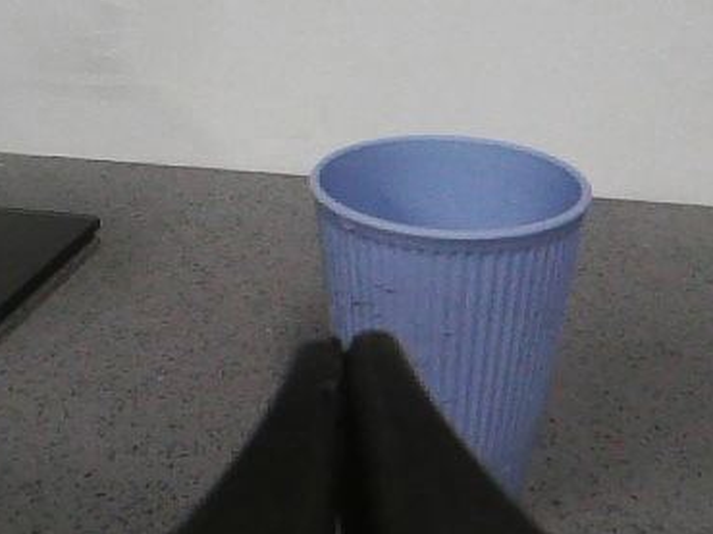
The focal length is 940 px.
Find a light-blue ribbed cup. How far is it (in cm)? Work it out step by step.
Pixel: (455, 303)
Edges: (326, 279), (560, 330)
Span in pixels = √((560 − 326)² + (330 − 279)²) = 239 px
True span ≈ 6.8 cm
Depth = focal length × true span / span in pixels = 940 × 6.8 / 239 = 26.7 cm
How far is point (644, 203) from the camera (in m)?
0.546
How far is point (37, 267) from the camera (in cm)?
44.5
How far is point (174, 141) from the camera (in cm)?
60.2
